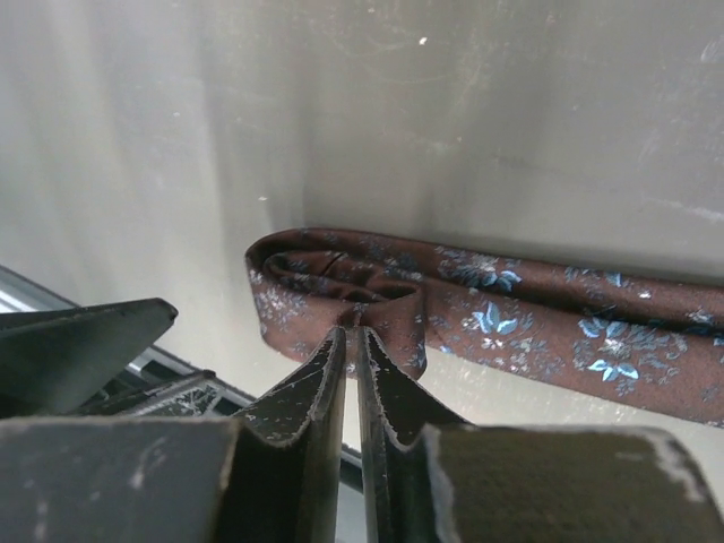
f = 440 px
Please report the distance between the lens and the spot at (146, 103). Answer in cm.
Depth: 19.3 cm.
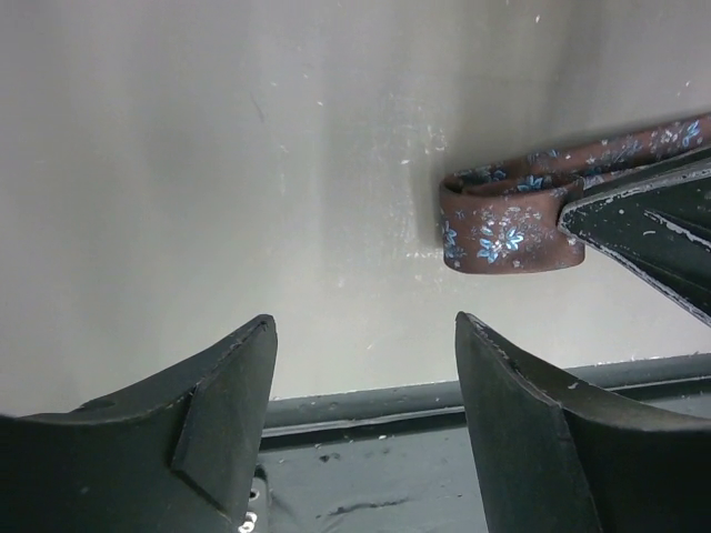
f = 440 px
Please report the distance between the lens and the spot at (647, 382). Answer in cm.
Depth: 33.6 cm.
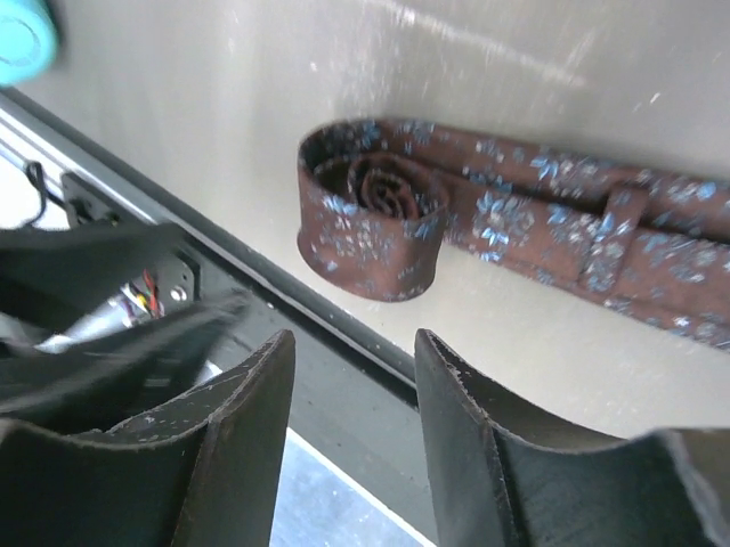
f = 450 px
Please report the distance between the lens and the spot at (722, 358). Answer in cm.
Depth: 19.3 cm.
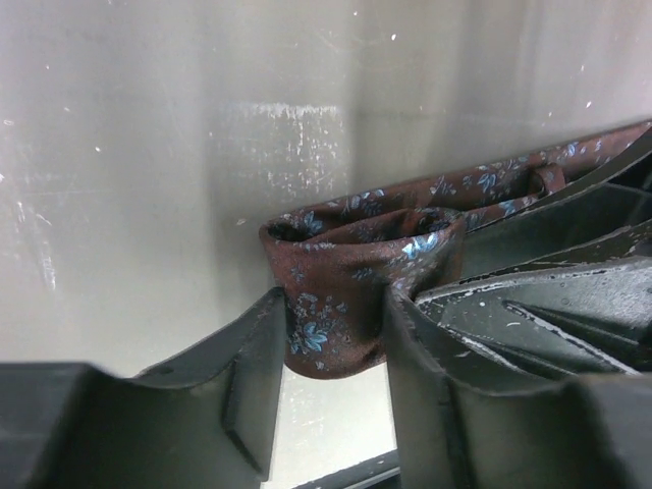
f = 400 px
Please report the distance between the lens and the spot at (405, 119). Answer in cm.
Depth: 16.7 cm.
